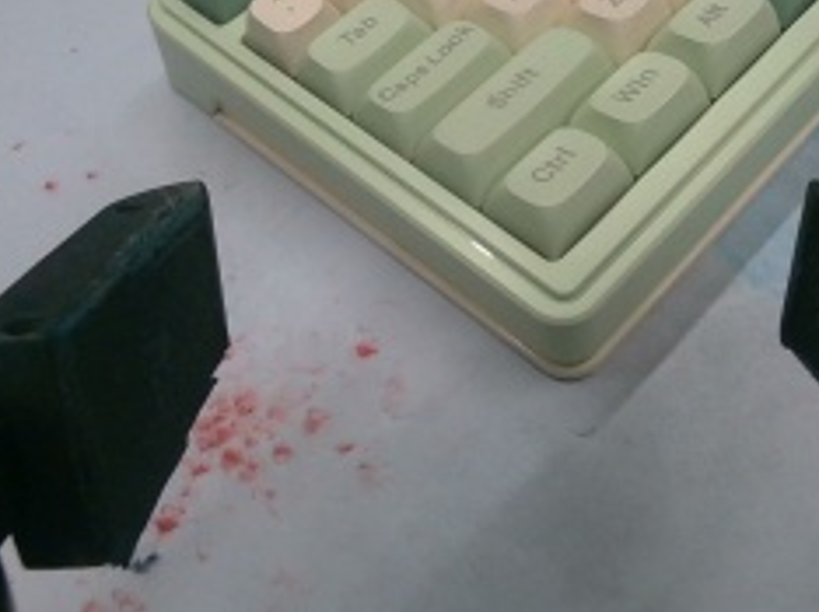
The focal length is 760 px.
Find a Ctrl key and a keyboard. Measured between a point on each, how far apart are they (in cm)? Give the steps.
Ctrl key: at (565, 183), depth ≈ 13.3 cm
Keyboard: at (530, 47), depth ≈ 15.2 cm
Offset in the image plane ≈ 3.0 cm
Depth offset = 15.2 - 13.3 = 1.9 cm
Total distance = √(offset in the image plane² + depth offset²) = √(3.0² + 1.9²) = 3.6 cm
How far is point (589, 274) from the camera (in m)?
0.131
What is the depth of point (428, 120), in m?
0.149
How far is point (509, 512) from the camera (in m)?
0.133
